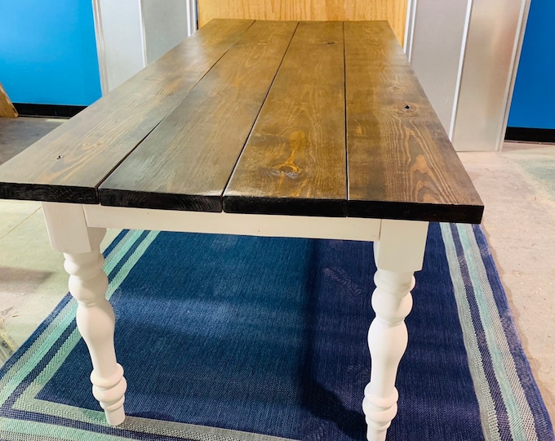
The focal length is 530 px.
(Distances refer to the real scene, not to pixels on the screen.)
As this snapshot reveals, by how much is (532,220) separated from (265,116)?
1.39m

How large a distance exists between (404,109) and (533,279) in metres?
0.84

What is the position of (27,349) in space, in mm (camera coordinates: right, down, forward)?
(-645, 334, 1358)

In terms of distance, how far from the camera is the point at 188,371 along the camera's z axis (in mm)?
1287

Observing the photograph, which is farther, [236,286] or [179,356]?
[236,286]

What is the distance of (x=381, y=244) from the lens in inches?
34.2

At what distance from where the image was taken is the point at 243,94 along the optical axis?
132 centimetres

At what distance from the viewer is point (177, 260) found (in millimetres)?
1740

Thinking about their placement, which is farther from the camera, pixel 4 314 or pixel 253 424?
pixel 4 314

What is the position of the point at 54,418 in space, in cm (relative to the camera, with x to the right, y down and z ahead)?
(-49, 44, 116)

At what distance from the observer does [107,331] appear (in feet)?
3.43

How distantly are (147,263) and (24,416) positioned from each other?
0.65 m

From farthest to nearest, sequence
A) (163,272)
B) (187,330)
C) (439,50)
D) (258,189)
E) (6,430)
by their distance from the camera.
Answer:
(439,50), (163,272), (187,330), (6,430), (258,189)

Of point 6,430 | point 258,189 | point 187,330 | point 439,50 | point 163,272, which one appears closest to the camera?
point 258,189

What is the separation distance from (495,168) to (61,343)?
210 cm

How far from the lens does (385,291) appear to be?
934 mm

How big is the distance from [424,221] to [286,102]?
0.55 meters

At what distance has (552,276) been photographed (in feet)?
5.58

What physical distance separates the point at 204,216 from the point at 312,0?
1.81m

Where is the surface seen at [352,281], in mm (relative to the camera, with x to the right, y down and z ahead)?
(233, 190, 1644)

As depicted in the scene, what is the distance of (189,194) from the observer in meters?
0.82

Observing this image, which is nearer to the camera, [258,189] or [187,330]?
[258,189]

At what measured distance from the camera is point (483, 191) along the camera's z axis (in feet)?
7.66
